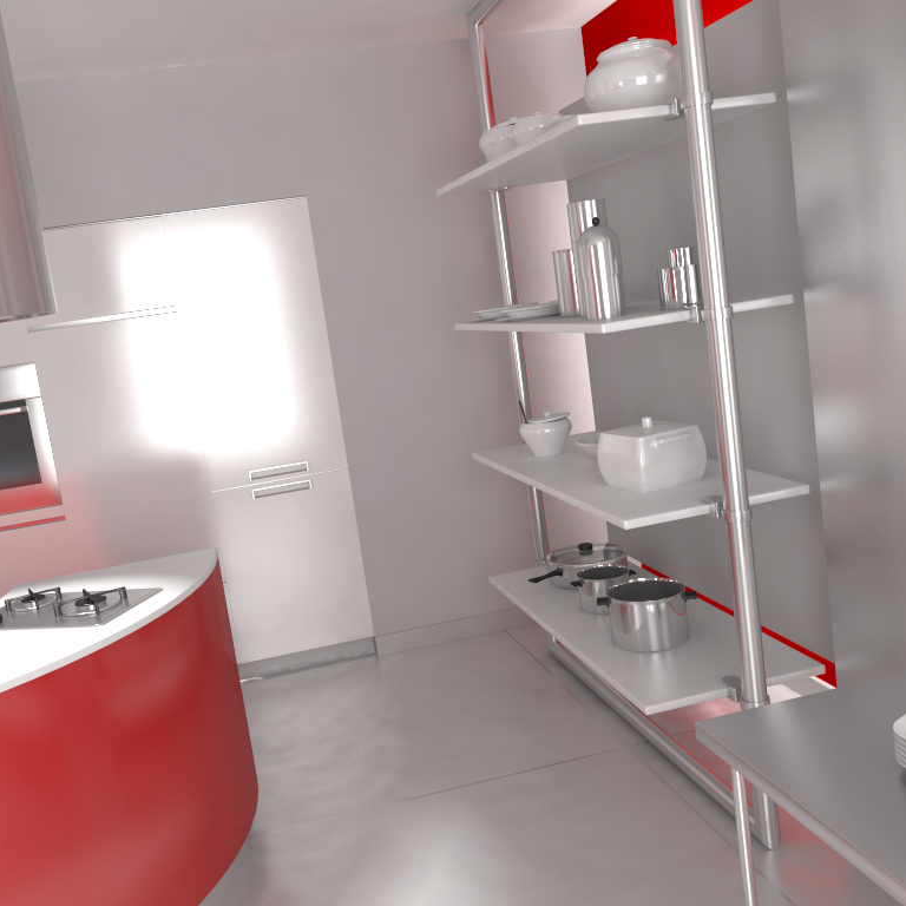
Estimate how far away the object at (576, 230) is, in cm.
304.0
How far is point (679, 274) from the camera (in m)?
2.758
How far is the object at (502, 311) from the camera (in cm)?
389.7
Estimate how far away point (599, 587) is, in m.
3.567
